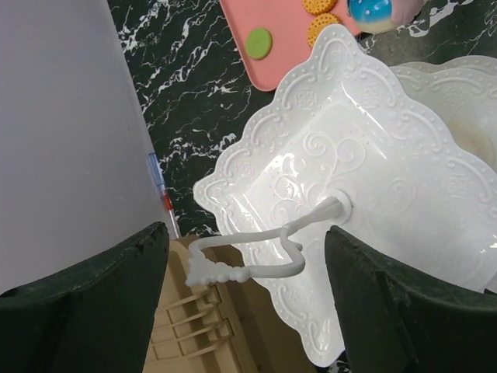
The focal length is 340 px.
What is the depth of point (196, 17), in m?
0.57
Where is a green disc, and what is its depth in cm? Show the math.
Pixel: (260, 39)
Opposite edges: (253, 58), (263, 28)
Size in the image = √((263 − 253)² + (58 − 28)²) = 32 px
True size ≈ 4.4 cm
Distance = focal length × true size ÷ size in the image = 340 × 4.4 ÷ 32 = 46.8 cm
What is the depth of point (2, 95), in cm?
52.5
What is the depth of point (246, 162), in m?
0.22
